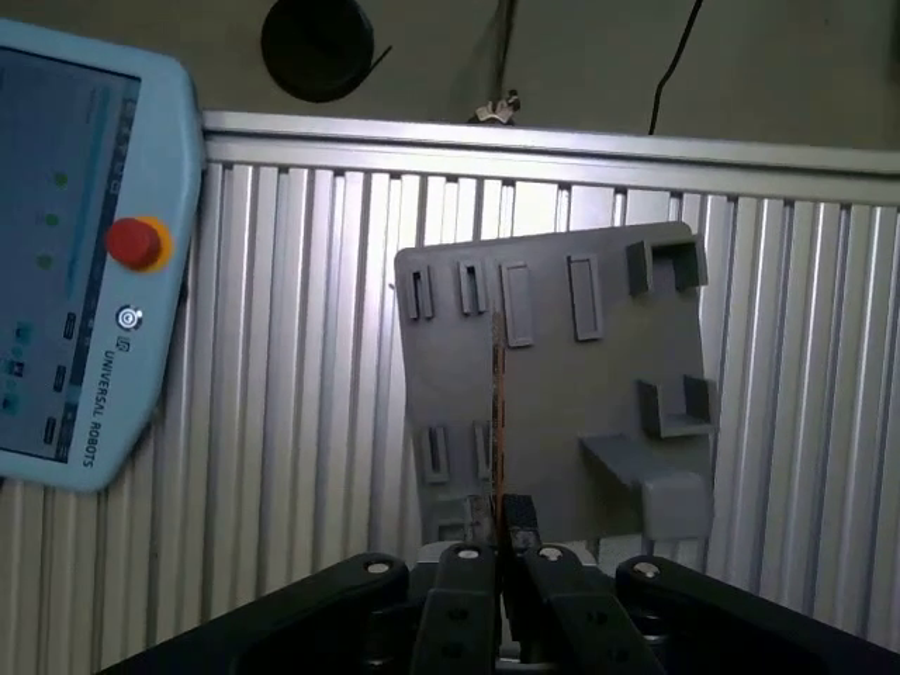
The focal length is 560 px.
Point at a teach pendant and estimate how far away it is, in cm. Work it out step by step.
Location: (71, 253)
Endpoints: (102, 41), (102, 488)
Size in pixels = 488 - 41 = 447 px
Actual size ~ 29.1 cm
Distance = focal length * actual size / size in pixels = 560 * 29.1 / 447 = 36.5 cm
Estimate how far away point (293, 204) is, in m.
0.389
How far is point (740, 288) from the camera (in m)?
0.389
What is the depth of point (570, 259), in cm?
37.5
